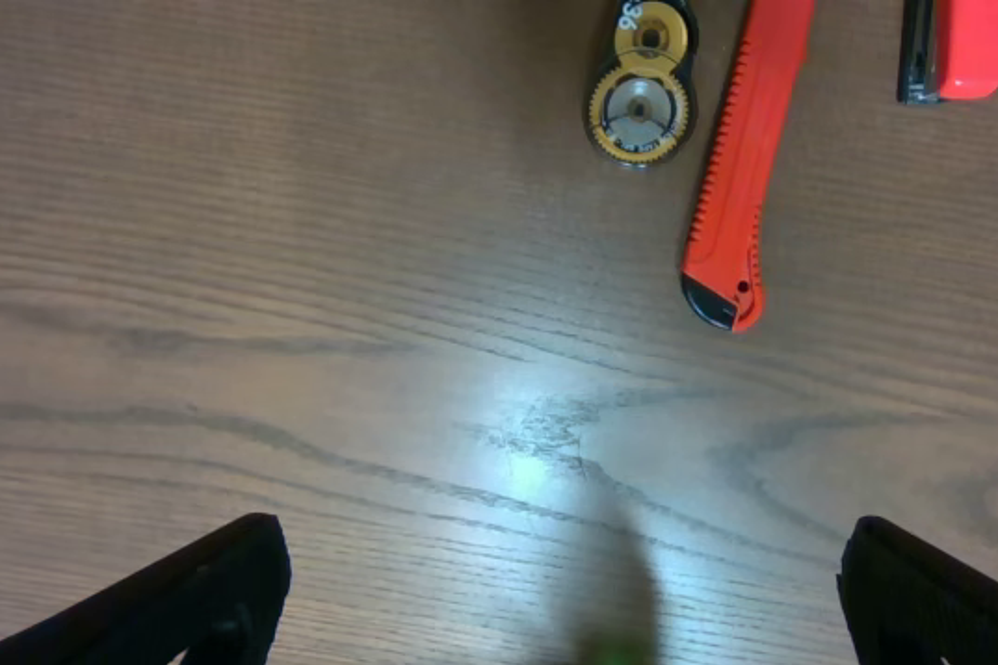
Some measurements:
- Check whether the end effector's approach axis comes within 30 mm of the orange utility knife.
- No.
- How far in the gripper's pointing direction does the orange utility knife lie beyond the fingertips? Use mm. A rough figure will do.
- 171 mm.
